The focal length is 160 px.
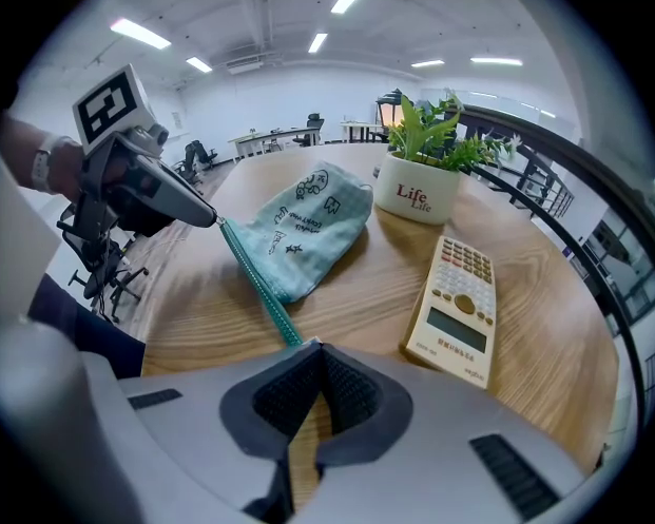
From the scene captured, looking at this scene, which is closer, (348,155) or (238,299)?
(238,299)

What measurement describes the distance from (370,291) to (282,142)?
4485mm

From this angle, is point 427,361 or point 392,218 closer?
point 427,361

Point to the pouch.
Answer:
[307, 218]

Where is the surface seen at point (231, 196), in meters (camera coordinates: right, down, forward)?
(-0.206, -0.143, 0.301)

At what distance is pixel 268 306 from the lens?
118 mm

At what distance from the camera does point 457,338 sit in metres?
0.088

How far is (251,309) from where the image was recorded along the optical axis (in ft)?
0.416

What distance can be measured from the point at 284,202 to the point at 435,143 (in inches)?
8.57

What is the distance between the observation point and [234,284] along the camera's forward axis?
0.146 metres

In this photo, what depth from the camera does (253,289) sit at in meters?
0.141

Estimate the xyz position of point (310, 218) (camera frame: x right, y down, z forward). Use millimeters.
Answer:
(-18, -47, 168)

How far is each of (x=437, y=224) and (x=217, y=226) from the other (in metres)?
0.331

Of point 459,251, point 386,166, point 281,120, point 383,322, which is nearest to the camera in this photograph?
point 383,322

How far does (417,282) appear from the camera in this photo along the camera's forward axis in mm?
140

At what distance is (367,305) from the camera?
4.98 inches

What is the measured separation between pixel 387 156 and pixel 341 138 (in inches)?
212.81

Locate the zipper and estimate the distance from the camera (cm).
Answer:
[259,291], 12.4 cm

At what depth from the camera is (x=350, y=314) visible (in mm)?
122
